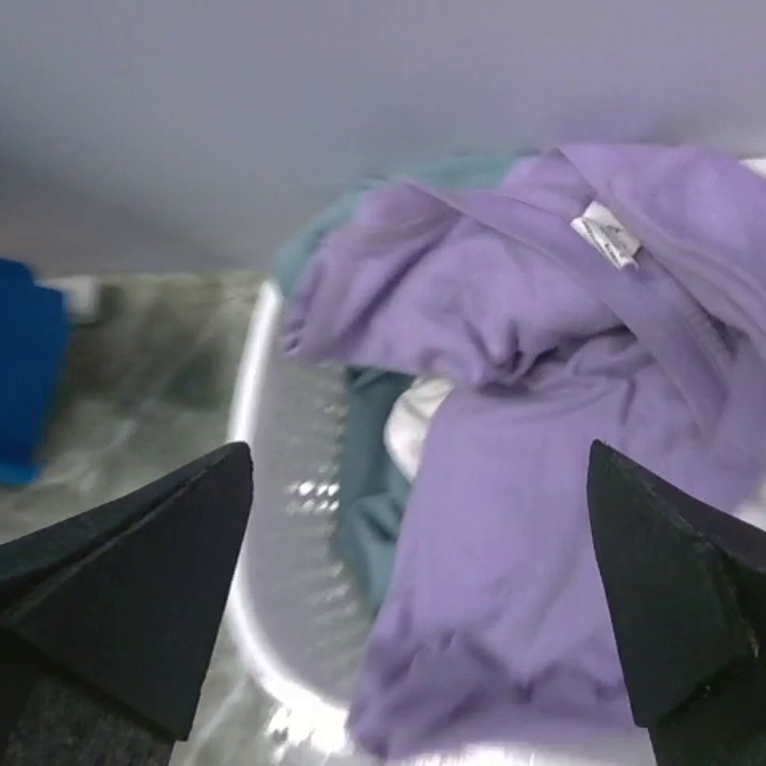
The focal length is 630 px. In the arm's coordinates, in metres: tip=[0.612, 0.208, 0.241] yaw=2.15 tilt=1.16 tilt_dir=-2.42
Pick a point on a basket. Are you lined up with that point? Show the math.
Basket: at (296, 613)
Spot straight below the gripper: (524, 497)
Gap right in the image: about -0.117 m
Gap up in the image: about -0.050 m
Image right, in the arm's axes = (cos(yaw), sin(yaw)) = (cos(2.15), sin(2.15)) = (-0.547, 0.837)
Image up, in the arm's axes = (-sin(yaw), cos(yaw)) = (-0.837, -0.547)
Move = gap right * image right + gap up * image up = -0.117 * (-0.547, 0.837) + (-0.050) * (-0.837, -0.547) = (0.106, -0.071) m
Target = tip + move = (0.612, 0.208) + (0.106, -0.071) = (0.718, 0.137) m
Length of the move = sqrt(0.106^2 + (-0.071)^2) = 0.128 m
Lined up (within 0.02 m)? 0.128 >= 0.02, so no
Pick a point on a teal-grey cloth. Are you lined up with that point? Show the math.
Teal-grey cloth: at (374, 487)
Spot straight below the gripper: (524, 497)
Gap right in the image: about -0.093 m
Gap up in the image: about 0.012 m
Image right, in the arm's axes = (cos(yaw), sin(yaw)) = (cos(2.15), sin(2.15)) = (-0.547, 0.837)
Image up, in the arm's axes = (-sin(yaw), cos(yaw)) = (-0.837, -0.547)
Move = gap right * image right + gap up * image up = -0.093 * (-0.547, 0.837) + 0.012 * (-0.837, -0.547) = (0.041, -0.084) m
Target = tip + move = (0.612, 0.208) + (0.041, -0.084) = (0.653, 0.124) m
Length of the move = sqrt(0.041^2 + (-0.084)^2) = 0.093 m
Lined up (within 0.02 m)? 0.093 >= 0.02, so no
